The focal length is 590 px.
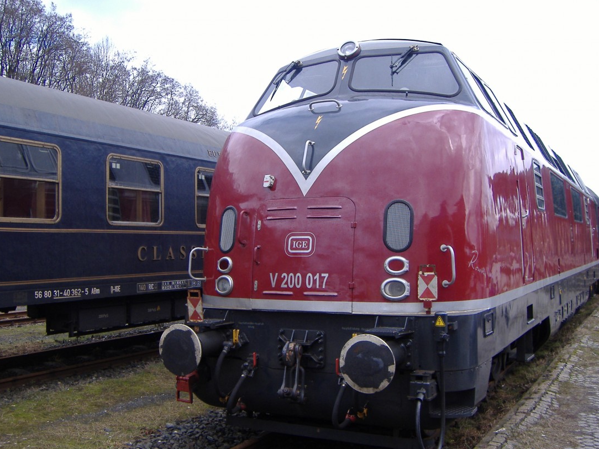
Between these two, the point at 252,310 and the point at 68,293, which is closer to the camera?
the point at 252,310

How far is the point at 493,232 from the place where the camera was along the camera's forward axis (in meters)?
4.85

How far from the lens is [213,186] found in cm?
546

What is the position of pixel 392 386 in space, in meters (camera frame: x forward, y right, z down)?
(4.33, 0.69, 1.20)

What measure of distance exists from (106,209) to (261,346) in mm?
4538

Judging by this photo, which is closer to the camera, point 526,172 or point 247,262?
point 247,262

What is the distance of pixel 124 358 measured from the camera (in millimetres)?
8917

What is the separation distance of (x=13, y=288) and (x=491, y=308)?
5613 mm

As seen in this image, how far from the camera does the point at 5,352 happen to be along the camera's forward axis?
947 cm

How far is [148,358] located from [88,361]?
894 millimetres

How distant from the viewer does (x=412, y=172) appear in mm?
4486

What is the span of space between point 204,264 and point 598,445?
3868 mm

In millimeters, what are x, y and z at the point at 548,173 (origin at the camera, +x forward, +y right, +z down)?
(8121, 3462, -713)

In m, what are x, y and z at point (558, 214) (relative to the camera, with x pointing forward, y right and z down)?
(8.49, 3.75, -0.14)

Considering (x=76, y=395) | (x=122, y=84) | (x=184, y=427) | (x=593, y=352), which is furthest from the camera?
(x=122, y=84)

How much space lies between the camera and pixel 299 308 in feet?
15.0

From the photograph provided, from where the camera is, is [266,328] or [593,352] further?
[593,352]

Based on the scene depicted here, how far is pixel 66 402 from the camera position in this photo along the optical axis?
676 cm

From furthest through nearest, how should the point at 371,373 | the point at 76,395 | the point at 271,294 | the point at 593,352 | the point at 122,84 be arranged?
the point at 122,84 > the point at 593,352 > the point at 76,395 > the point at 271,294 > the point at 371,373

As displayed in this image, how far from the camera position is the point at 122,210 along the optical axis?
865cm

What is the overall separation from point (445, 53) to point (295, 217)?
7.34 ft

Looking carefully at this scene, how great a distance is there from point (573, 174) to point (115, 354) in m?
10.4

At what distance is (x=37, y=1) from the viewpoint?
30.3 m
